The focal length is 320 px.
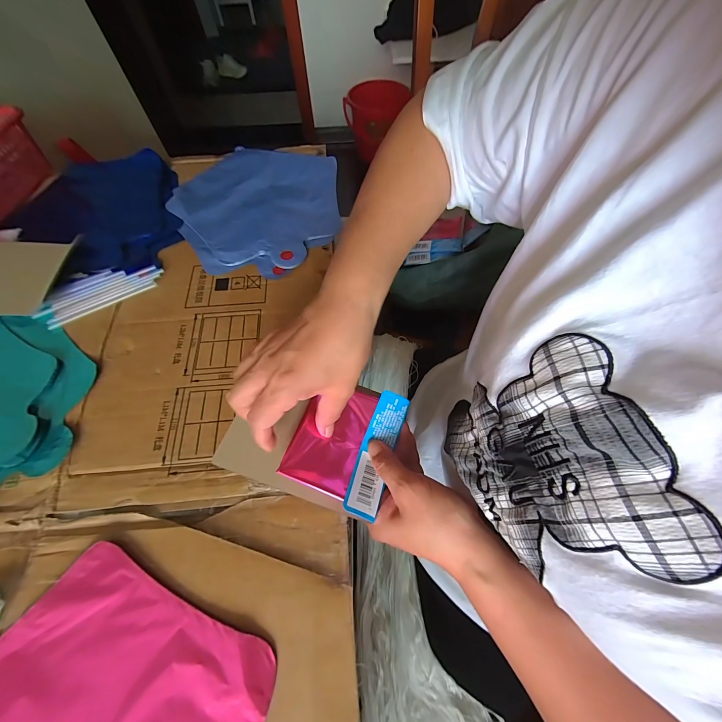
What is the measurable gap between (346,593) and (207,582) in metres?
0.103

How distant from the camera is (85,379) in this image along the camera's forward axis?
31.7 cm

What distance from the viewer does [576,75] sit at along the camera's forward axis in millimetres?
170

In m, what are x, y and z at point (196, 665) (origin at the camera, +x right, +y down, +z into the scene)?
(-0.110, 0.204, 0.213)

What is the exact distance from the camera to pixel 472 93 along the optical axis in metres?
0.224

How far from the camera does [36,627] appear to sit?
22.6cm

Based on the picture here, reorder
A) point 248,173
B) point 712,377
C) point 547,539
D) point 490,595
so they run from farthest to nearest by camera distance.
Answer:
1. point 248,173
2. point 490,595
3. point 547,539
4. point 712,377

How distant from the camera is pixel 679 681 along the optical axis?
0.417 feet

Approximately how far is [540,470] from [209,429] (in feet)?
0.876

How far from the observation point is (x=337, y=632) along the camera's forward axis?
0.221 metres

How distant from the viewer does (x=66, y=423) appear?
299 mm

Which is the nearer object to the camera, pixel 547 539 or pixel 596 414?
pixel 596 414

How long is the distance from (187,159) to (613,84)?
55.8 cm

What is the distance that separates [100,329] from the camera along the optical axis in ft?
1.138

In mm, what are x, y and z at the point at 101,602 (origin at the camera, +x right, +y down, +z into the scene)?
(-188, 176, 231)

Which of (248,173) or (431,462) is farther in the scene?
(248,173)

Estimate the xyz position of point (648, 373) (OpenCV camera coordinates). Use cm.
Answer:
(12.8, 0.6, 14.1)

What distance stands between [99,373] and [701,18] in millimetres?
469

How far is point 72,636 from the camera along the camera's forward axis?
0.732ft

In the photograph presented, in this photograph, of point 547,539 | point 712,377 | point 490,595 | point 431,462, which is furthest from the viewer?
point 431,462

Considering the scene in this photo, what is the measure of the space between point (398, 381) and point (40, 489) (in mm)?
420

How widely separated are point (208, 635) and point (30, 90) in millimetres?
1637

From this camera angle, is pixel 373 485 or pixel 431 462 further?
pixel 431 462
